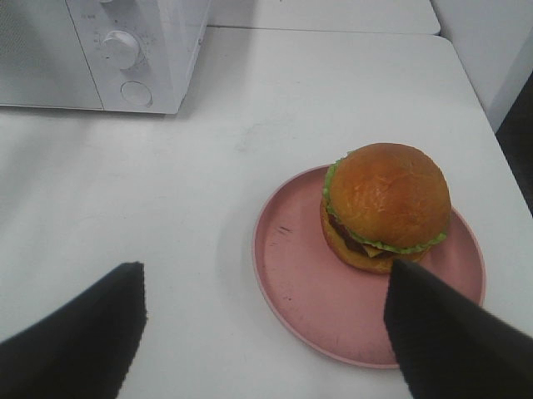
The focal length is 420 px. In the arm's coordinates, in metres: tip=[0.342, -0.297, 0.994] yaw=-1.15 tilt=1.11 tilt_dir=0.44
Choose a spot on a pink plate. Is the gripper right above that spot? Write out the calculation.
Pink plate: at (308, 291)
Spot straight below the gripper: below the picture
Error right in the picture ≈ 0.034 m
Error up in the picture ≈ 0.123 m
Picture right, in the arm's axes = (cos(yaw), sin(yaw)) = (cos(-1.15), sin(-1.15)) = (0.408, -0.913)
Picture up, in the arm's axes = (-sin(yaw), cos(yaw)) = (0.913, 0.408)
Move = error right × picture right + error up × picture up = 0.034 × (0.408, -0.913) + 0.123 × (0.913, 0.408) = (0.126, 0.019) m
Target = tip + move = (0.342, -0.297) + (0.126, 0.019) = (0.468, -0.278) m
Distance to move = √(0.126² + 0.019²) = 0.127 m
Lined up (within 0.02 m)? 0.127 ≥ 0.02, so no
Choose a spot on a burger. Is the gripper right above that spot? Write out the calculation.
Burger: at (387, 204)
Spot straight below the gripper: below the picture
Error right in the picture ≈ 0.090 m
Error up in the picture ≈ 0.142 m
Picture right, in the arm's axes = (cos(yaw), sin(yaw)) = (cos(-1.15), sin(-1.15)) = (0.408, -0.913)
Picture up, in the arm's axes = (-sin(yaw), cos(yaw)) = (0.913, 0.408)
Move = error right × picture right + error up × picture up = 0.090 × (0.408, -0.913) + 0.142 × (0.913, 0.408) = (0.166, -0.024) m
Target = tip + move = (0.342, -0.297) + (0.166, -0.024) = (0.508, -0.321) m
Distance to move = √(0.166² + (-0.024)²) = 0.168 m
Lined up (within 0.02 m)? 0.168 ≥ 0.02, so no
